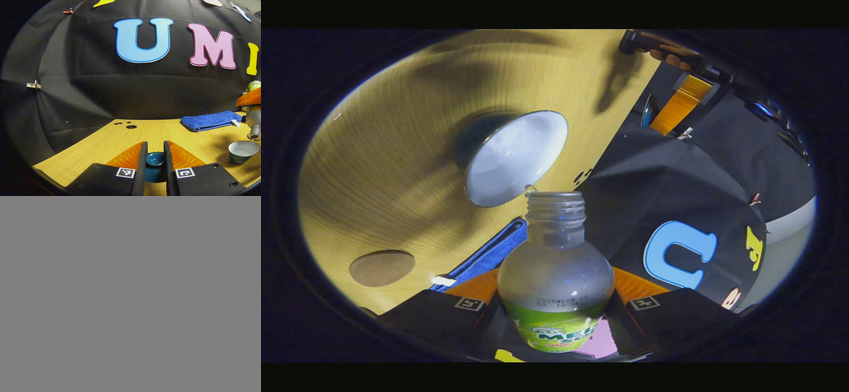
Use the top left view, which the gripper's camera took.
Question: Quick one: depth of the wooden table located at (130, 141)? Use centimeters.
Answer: 34.7

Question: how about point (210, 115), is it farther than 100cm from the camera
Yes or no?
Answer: No

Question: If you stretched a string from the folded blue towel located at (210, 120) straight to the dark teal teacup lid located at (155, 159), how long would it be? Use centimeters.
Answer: 47.4

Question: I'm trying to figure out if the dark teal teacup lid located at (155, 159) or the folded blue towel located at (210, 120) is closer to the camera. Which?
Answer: dark teal teacup lid

